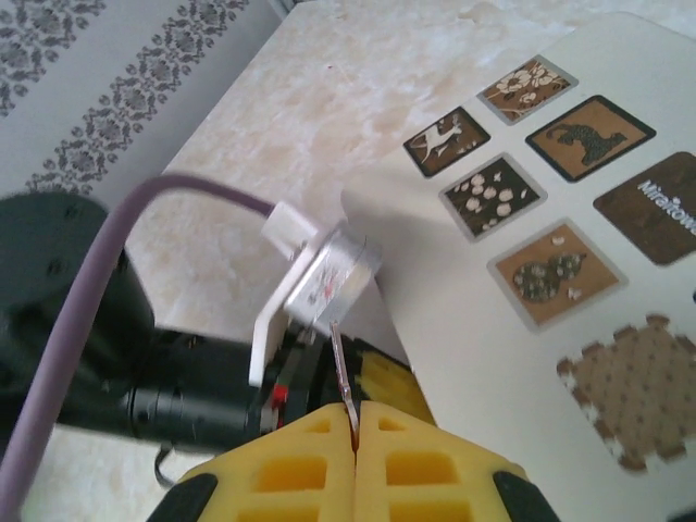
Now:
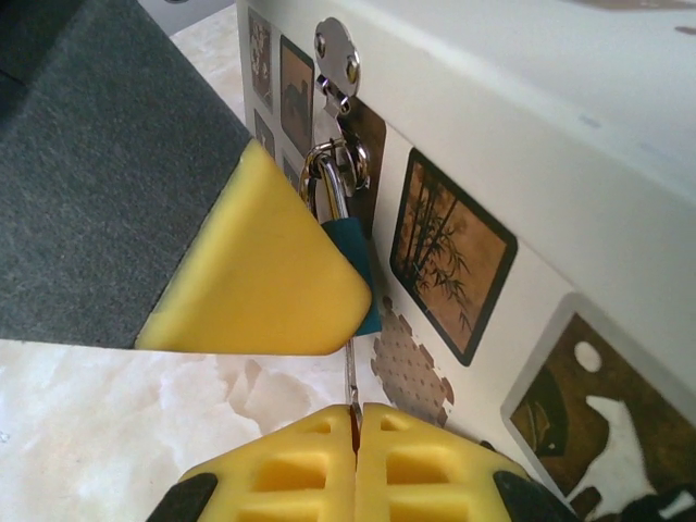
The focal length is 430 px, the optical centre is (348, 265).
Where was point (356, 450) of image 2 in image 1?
on the gripper
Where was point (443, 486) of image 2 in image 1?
on the gripper
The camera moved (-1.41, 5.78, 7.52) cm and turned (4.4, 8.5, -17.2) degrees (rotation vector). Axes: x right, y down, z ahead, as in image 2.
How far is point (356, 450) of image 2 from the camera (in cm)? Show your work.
Match in image 1: it moves with the camera, so can't triangulate
Estimated depth ≈ 7.1 cm
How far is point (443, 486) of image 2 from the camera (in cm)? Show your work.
Match in image 1: it moves with the camera, so can't triangulate
Estimated depth ≈ 6.1 cm
